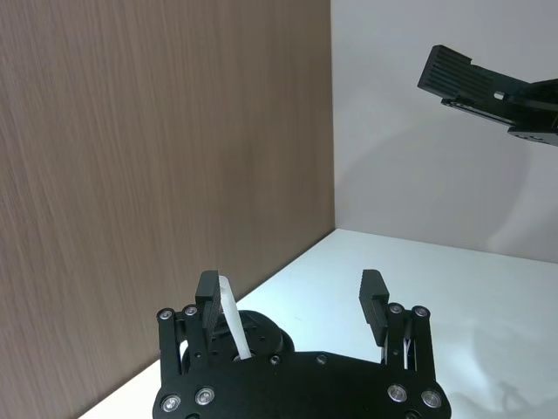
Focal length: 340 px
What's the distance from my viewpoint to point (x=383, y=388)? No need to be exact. 5 inches
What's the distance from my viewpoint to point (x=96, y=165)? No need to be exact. 13 inches
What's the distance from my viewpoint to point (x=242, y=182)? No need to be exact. 20 inches
